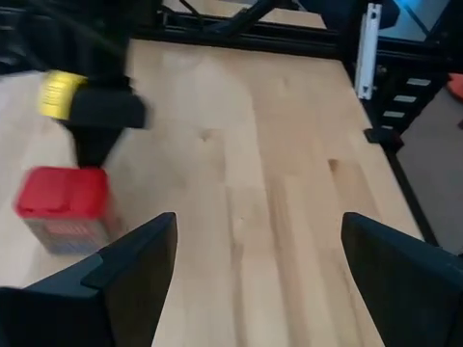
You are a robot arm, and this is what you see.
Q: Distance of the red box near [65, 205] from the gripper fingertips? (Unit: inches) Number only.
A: 7.5
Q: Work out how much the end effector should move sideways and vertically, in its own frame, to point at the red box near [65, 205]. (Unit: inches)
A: left: 5.4; down: 1.9
